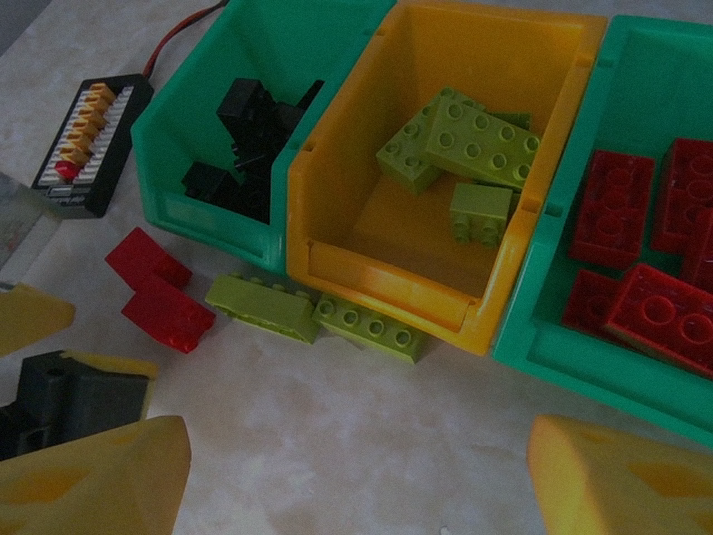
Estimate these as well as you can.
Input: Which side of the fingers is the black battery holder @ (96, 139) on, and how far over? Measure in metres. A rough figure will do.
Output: Left: 0.22 m
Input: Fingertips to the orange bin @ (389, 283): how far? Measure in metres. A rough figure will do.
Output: ~0.14 m
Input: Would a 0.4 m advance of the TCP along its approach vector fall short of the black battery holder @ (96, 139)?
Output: No
